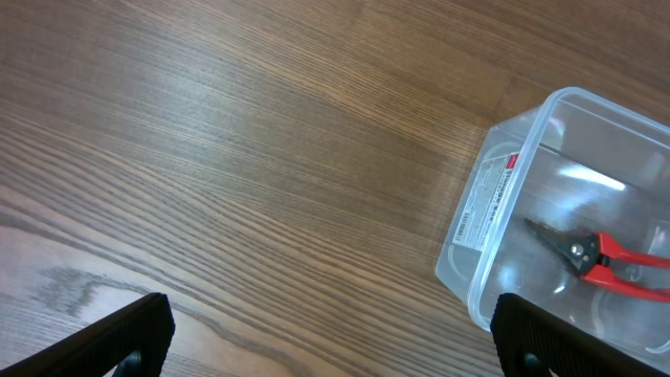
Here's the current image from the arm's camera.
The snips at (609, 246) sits 324 mm from the camera.
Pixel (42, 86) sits 298 mm from the camera.
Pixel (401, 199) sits 328 mm from the camera.
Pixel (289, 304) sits 320 mm from the camera.
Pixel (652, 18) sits 349 mm from the camera.
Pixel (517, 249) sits 339 mm from the camera.
